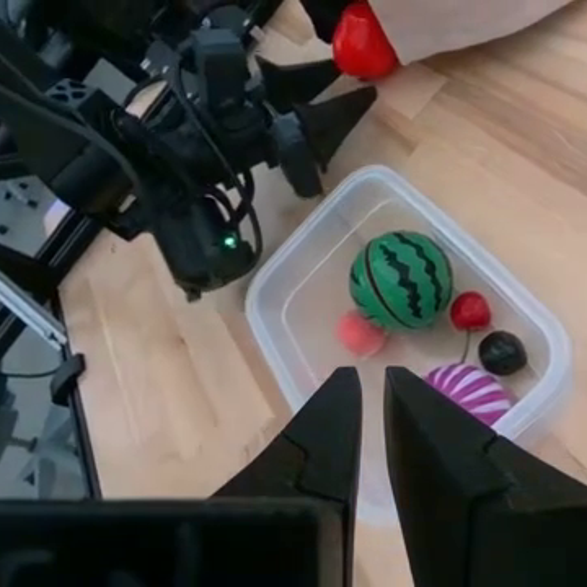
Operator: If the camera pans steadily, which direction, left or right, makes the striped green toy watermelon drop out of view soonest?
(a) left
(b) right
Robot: a
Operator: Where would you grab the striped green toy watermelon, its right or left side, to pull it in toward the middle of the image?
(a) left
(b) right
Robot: a
